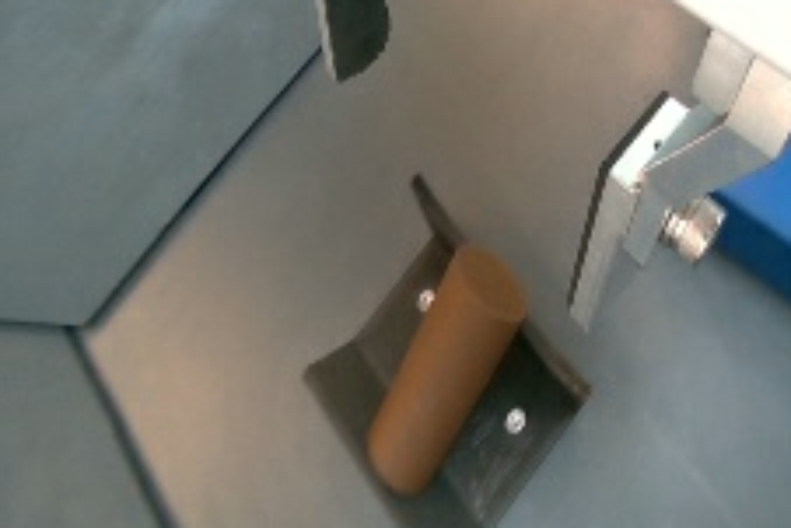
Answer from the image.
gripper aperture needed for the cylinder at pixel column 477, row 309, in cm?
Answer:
about 4.0 centimetres
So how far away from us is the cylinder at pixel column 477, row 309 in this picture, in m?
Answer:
about 0.245 metres
